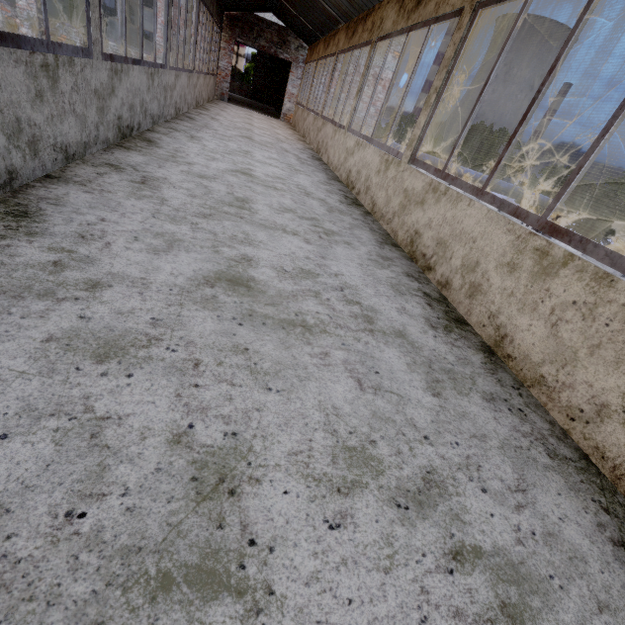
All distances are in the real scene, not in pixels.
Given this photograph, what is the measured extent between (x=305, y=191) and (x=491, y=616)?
4.65 m

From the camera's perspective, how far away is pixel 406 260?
3449 mm

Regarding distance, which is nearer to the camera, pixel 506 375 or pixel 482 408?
pixel 482 408

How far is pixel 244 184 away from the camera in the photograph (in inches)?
158

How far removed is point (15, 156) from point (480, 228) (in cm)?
348

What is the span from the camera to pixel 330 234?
3396mm

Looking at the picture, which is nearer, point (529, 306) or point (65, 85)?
point (529, 306)

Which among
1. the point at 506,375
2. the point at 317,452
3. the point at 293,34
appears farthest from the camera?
the point at 293,34

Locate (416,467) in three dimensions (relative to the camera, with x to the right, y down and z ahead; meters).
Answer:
(0.43, 0.64, 1.30)

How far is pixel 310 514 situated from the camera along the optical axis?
3.37 ft

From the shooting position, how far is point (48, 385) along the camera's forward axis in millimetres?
1120

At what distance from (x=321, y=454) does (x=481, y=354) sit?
1.56 meters

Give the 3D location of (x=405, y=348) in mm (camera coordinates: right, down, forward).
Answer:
(592, 229, 2007)

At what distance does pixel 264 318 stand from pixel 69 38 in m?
17.2

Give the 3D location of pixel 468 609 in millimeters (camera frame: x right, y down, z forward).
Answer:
(464, 886, 941)

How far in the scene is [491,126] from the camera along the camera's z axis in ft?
112

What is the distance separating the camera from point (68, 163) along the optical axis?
112 inches

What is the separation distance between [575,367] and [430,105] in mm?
3280

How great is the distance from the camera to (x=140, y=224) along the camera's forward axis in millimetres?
2305

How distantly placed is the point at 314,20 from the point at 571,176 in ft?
36.1

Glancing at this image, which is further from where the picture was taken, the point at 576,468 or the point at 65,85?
the point at 65,85

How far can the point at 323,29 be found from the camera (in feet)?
31.8

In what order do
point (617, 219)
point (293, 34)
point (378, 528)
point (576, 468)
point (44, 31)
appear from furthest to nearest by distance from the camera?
point (617, 219) > point (293, 34) > point (44, 31) > point (576, 468) > point (378, 528)
